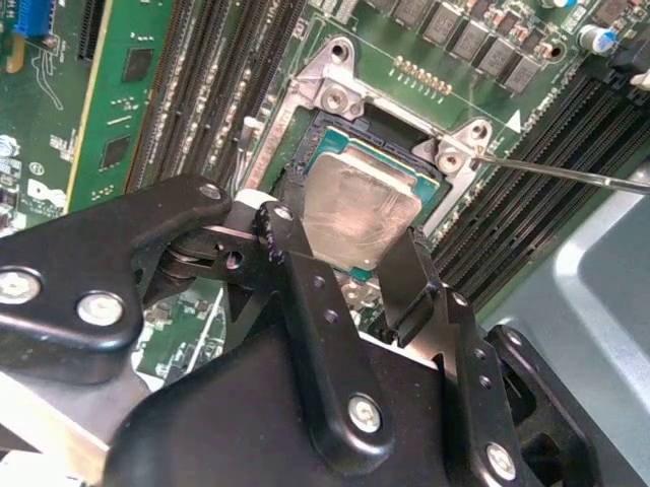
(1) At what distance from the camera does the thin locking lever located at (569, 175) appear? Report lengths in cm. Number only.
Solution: 10.7
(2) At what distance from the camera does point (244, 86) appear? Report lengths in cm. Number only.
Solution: 13.3
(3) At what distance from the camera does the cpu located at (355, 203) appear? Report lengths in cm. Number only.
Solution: 14.3
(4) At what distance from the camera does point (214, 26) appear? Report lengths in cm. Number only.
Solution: 12.2
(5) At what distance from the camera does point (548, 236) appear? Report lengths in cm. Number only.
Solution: 16.6
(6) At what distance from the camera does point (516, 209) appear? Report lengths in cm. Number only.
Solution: 15.8
